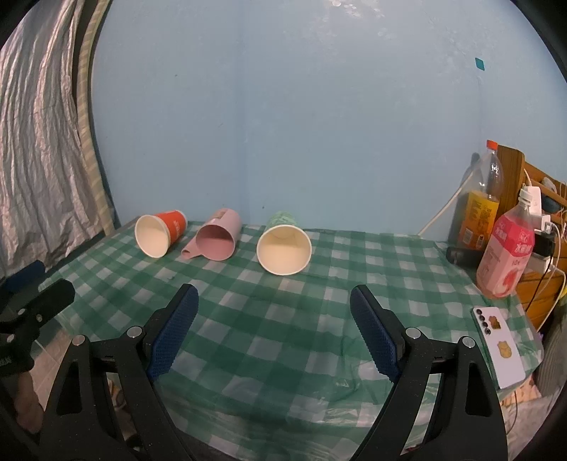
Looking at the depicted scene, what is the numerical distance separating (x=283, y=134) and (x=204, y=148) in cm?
18.8

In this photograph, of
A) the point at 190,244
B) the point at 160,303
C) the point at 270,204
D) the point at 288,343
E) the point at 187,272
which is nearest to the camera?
the point at 288,343

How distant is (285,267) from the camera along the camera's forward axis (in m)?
0.361

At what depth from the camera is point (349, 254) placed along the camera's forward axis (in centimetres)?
40.6

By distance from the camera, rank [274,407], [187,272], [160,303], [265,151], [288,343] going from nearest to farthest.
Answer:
[274,407] < [288,343] < [160,303] < [187,272] < [265,151]

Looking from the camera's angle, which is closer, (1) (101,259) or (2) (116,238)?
(1) (101,259)

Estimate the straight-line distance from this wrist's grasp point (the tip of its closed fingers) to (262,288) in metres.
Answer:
0.204

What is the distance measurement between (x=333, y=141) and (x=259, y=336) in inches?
14.68

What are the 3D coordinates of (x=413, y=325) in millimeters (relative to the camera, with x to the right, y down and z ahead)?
(189, 128, 235)

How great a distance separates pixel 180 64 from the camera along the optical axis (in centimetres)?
37.9

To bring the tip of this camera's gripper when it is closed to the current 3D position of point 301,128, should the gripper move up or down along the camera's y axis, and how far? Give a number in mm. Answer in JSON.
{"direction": "up", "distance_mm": 243}

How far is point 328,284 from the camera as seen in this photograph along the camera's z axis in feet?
1.079

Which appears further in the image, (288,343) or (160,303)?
(160,303)

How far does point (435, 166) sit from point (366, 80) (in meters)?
0.233

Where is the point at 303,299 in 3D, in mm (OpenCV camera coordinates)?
(40, 98, 302)

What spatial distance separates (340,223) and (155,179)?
498 millimetres

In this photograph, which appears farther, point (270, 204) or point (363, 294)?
point (270, 204)

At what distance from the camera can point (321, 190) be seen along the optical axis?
0.457 meters

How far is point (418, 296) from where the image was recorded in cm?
28.3

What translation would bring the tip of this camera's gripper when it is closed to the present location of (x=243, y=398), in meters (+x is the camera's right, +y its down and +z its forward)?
(-0.032, 0.128, 0.039)

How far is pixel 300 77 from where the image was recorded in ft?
1.174

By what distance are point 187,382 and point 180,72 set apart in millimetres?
596

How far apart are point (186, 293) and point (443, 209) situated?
1.763 ft

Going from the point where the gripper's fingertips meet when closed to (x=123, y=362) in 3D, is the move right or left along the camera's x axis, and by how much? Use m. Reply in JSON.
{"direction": "left", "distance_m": 0.052}

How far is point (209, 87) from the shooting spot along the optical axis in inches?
15.70

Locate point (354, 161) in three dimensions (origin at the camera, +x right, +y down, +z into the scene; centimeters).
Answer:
(16.3, -14.2, 41.4)

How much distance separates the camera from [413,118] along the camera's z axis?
33.9 cm
